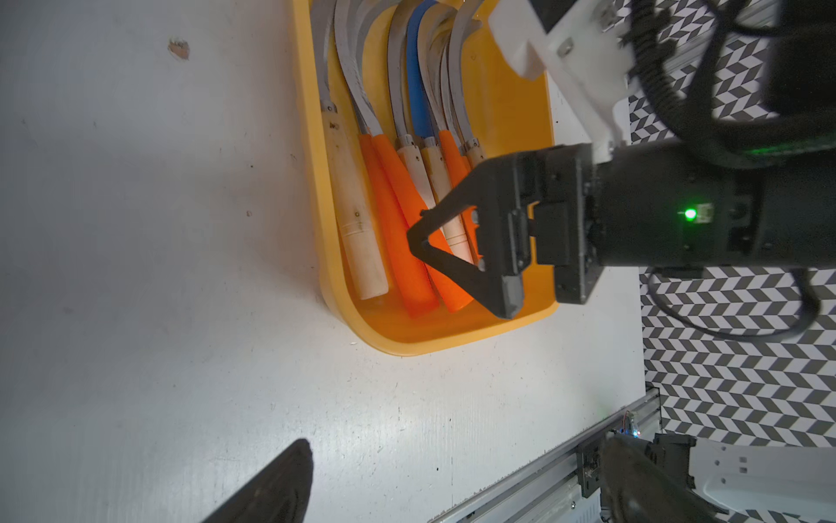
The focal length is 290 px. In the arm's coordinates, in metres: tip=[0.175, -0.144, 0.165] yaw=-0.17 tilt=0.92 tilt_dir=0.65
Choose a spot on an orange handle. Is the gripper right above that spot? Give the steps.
Orange handle: at (407, 267)
Spot straight below the gripper: (295, 376)
Gap right in the image ≈ 0.076 m
Gap up in the image ≈ 0.077 m
Image right, in the arm's axes = (cos(yaw), sin(yaw)) = (cos(-0.17), sin(-0.17)) = (0.986, -0.169)
Image up, in the arm's axes = (-sin(yaw), cos(yaw)) = (0.169, 0.986)
Move = gap right * image right + gap up * image up = 0.076 * (0.986, -0.169) + 0.077 * (0.169, 0.986) = (0.088, 0.063) m
Goal = tip + move = (0.175, -0.144) + (0.088, 0.063) = (0.263, -0.081) m
Length of the move = sqrt(0.088^2 + 0.063^2) = 0.108 m
Lined up (within 0.02 m)? 0.108 >= 0.02, so no
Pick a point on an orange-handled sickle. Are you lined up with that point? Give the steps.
Orange-handled sickle: at (457, 164)
Spot straight below the gripper: (295, 376)
Gap right in the image ≈ 0.116 m
Gap up in the image ≈ 0.168 m
Image right, in the arm's axes = (cos(yaw), sin(yaw)) = (cos(-0.17), sin(-0.17)) = (0.986, -0.169)
Image up, in the arm's axes = (-sin(yaw), cos(yaw)) = (0.169, 0.986)
Move = gap right * image right + gap up * image up = 0.116 * (0.986, -0.169) + 0.168 * (0.169, 0.986) = (0.143, 0.146) m
Goal = tip + move = (0.175, -0.144) + (0.143, 0.146) = (0.318, 0.002) m
Length of the move = sqrt(0.143^2 + 0.146^2) = 0.204 m
Lined up (within 0.02 m)? 0.204 >= 0.02, so no
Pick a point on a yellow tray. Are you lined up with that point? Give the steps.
Yellow tray: at (509, 111)
Spot straight below the gripper: (295, 376)
Gap right in the image ≈ 0.191 m
Gap up in the image ≈ 0.250 m
Image right, in the arm's axes = (cos(yaw), sin(yaw)) = (cos(-0.17), sin(-0.17)) = (0.986, -0.169)
Image up, in the arm's axes = (-sin(yaw), cos(yaw)) = (0.169, 0.986)
Move = gap right * image right + gap up * image up = 0.191 * (0.986, -0.169) + 0.250 * (0.169, 0.986) = (0.231, 0.214) m
Goal = tip + move = (0.175, -0.144) + (0.231, 0.214) = (0.406, 0.070) m
Length of the move = sqrt(0.231^2 + 0.214^2) = 0.315 m
Lined up (within 0.02 m)? 0.315 >= 0.02, so no
